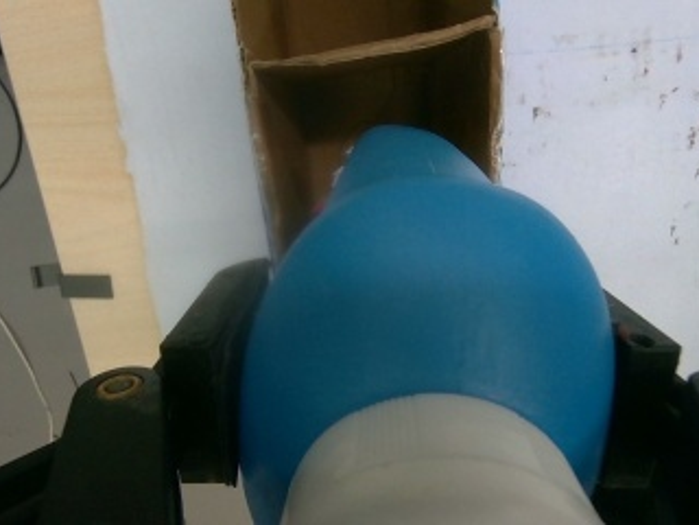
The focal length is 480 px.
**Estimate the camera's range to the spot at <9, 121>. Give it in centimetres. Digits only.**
106.4

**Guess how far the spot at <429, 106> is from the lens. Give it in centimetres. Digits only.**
34.2

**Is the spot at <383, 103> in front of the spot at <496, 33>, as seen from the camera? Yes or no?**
No

